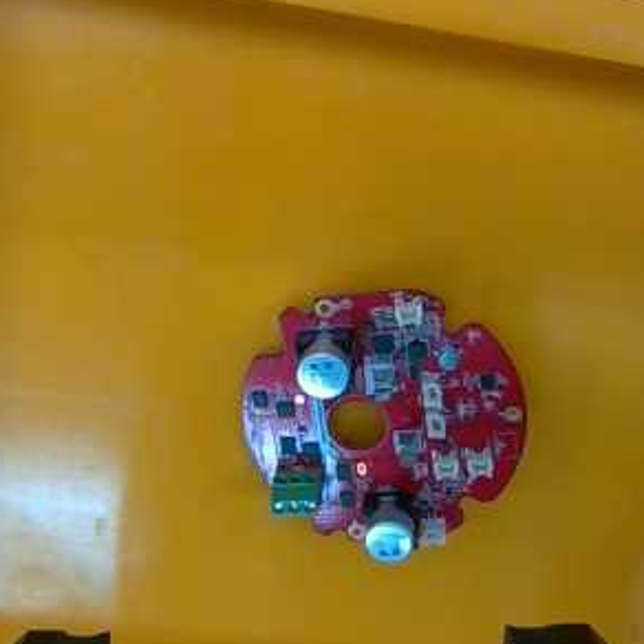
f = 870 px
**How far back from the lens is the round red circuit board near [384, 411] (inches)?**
11.0

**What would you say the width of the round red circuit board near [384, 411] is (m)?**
0.093

